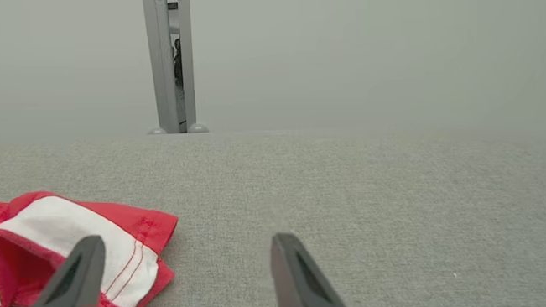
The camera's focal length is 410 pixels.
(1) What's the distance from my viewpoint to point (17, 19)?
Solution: About 60.0 cm.
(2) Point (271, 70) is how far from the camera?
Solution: About 70.4 cm.
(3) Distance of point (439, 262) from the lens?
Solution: About 26.9 cm.
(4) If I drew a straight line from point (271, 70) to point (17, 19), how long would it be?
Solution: About 40.5 cm.
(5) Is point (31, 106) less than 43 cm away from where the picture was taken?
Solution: No.
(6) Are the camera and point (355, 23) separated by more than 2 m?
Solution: No.
